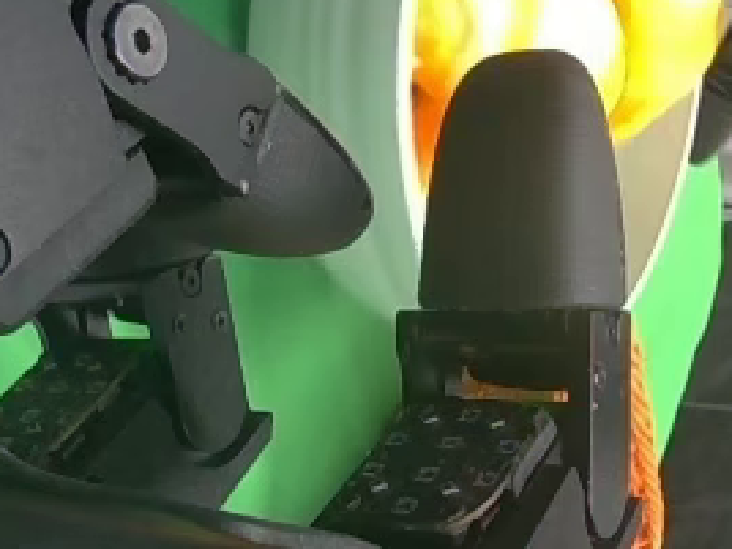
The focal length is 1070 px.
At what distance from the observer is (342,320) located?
1.333ft

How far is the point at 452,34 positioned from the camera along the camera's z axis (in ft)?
0.96

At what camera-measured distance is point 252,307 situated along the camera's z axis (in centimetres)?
35.9

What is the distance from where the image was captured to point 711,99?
38.8cm

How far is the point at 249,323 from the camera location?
0.36 meters

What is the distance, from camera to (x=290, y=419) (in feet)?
1.25

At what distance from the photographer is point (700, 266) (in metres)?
0.84

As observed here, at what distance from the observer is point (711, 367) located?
117.8cm
